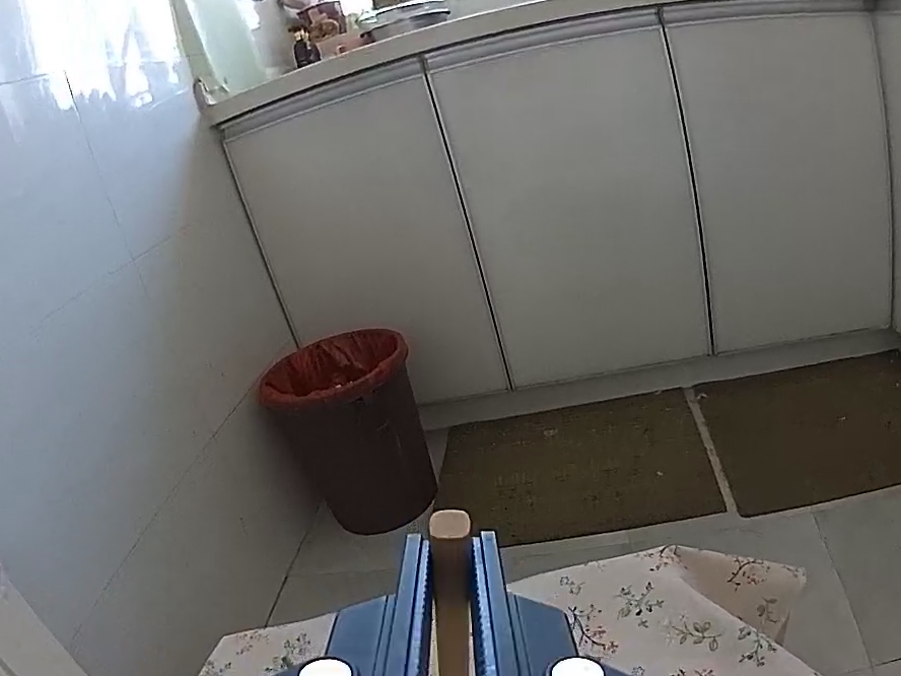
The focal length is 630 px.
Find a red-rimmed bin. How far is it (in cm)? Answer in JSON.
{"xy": [341, 402], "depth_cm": 94.6}
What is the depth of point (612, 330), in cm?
114.5
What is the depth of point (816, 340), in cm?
109.4
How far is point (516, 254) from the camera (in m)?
1.087
